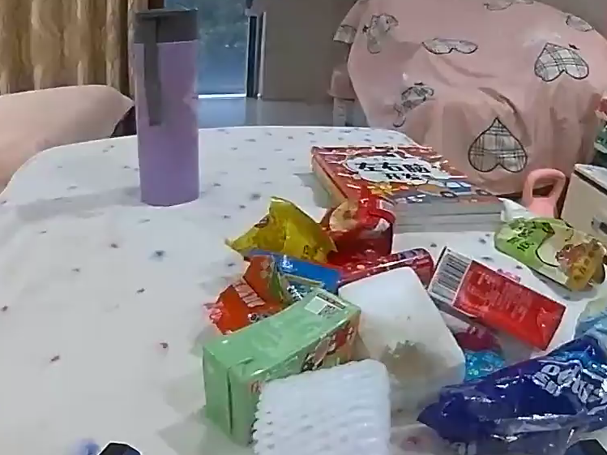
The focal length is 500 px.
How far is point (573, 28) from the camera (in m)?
1.566
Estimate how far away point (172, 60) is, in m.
0.400
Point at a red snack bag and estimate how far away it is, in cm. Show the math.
Location: (475, 290)
Edge pixels: (435, 271), (556, 329)
Span in the image = sqrt((556 - 435)^2 + (329 - 271)^2) = 134 px
Physical span: about 8.2 cm
Distance from the camera = focal length * physical span / span in the image = 500 * 8.2 / 134 = 30.6 cm
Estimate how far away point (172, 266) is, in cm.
37.7
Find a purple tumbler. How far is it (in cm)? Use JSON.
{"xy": [164, 56], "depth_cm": 39.3}
